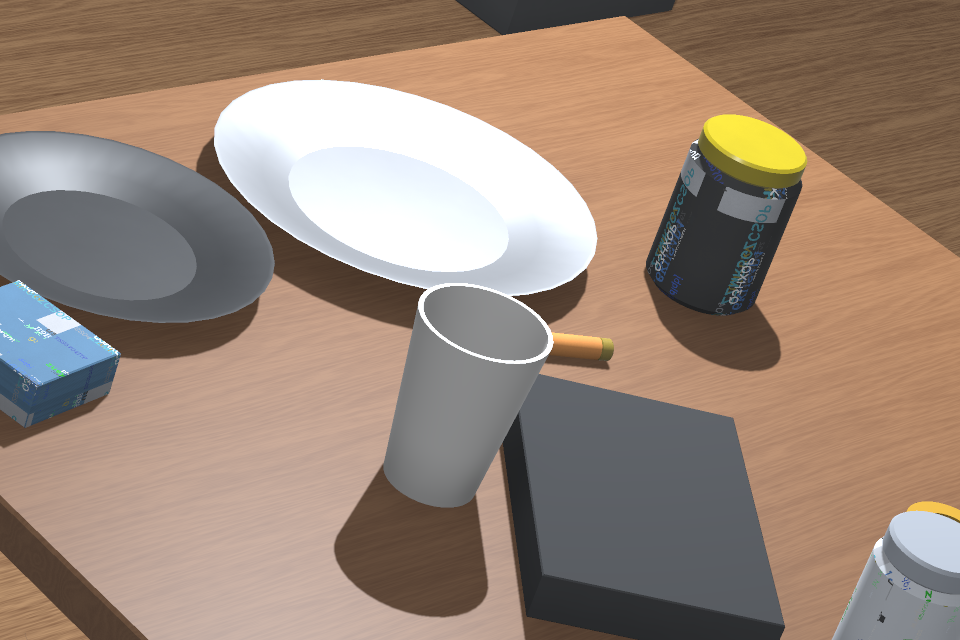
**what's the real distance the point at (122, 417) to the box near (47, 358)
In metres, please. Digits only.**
0.06

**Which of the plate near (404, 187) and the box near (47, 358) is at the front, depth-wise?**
box

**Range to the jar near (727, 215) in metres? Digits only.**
2.11

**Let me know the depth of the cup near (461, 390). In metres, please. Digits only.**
1.81

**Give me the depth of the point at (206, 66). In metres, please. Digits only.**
4.11

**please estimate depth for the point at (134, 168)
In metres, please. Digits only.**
2.06

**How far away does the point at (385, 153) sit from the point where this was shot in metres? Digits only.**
2.20

